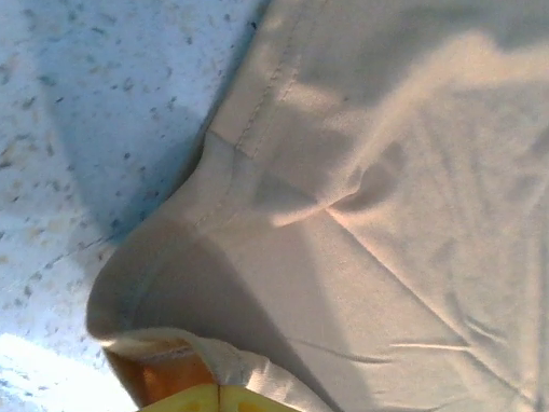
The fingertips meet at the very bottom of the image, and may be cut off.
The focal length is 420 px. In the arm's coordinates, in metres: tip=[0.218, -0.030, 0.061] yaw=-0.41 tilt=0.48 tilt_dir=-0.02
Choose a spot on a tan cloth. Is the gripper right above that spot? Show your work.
Tan cloth: at (357, 234)
Where the gripper would land: (167, 340)
Gap right in the image: about 0.085 m
Gap up in the image: about 0.020 m
Image right, in the arm's axes = (cos(yaw), sin(yaw)) = (cos(-0.41), sin(-0.41)) = (0.917, -0.399)
Image up, in the arm's axes = (-sin(yaw), cos(yaw)) = (0.399, 0.917)
Move = gap right * image right + gap up * image up = 0.085 * (0.917, -0.399) + 0.020 * (0.399, 0.917) = (0.086, -0.016) m
Goal = tip + move = (0.218, -0.030) + (0.086, -0.016) = (0.304, -0.046) m
Length of the move = sqrt(0.086^2 + (-0.016)^2) = 0.087 m
Lined up (within 0.02 m)? 0.087 >= 0.02, so no
